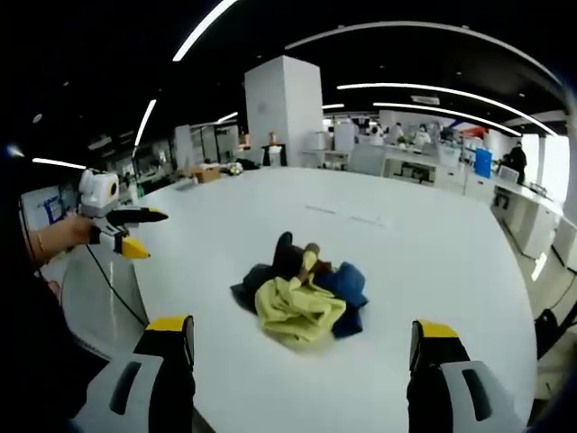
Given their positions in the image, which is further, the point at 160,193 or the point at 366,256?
the point at 160,193

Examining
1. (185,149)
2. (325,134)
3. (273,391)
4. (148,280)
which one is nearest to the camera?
(273,391)

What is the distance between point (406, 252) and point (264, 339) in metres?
0.344

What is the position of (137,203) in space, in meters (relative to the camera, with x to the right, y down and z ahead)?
(-1.313, -0.239, 1.142)

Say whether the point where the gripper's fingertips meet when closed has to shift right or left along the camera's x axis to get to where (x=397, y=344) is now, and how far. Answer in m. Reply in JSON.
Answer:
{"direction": "right", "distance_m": 0.124}

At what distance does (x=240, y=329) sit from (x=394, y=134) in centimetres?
607.2

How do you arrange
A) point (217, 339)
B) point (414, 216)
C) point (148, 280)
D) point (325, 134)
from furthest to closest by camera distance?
point (325, 134) > point (414, 216) > point (148, 280) > point (217, 339)

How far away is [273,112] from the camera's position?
106.52 inches

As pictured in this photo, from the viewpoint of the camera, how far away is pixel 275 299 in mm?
254

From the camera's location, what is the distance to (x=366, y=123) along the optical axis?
4.411m

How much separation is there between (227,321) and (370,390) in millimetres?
230

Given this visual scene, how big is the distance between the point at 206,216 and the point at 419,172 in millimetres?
4484

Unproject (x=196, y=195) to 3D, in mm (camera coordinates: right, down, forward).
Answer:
(-593, -217, 985)

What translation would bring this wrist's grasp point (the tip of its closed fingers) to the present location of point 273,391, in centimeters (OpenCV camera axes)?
(-4.0, 13.1, 4.0)

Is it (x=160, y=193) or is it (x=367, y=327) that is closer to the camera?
(x=367, y=327)

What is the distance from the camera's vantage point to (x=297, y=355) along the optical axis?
0.694 ft

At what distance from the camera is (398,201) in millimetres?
658

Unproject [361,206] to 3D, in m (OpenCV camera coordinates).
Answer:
(0.217, -0.091, 0.633)

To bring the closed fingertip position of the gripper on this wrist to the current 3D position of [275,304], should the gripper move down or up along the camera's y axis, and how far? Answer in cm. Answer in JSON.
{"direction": "down", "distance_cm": 4.3}

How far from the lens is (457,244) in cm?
38.3

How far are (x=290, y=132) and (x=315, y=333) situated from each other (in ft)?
10.061

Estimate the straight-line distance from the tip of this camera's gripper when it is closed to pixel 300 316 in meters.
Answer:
0.124

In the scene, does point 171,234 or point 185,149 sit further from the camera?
point 185,149

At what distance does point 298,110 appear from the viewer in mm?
2736

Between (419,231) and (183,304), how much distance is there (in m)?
0.592

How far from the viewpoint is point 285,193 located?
2.680 ft

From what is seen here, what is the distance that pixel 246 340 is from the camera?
0.236 metres
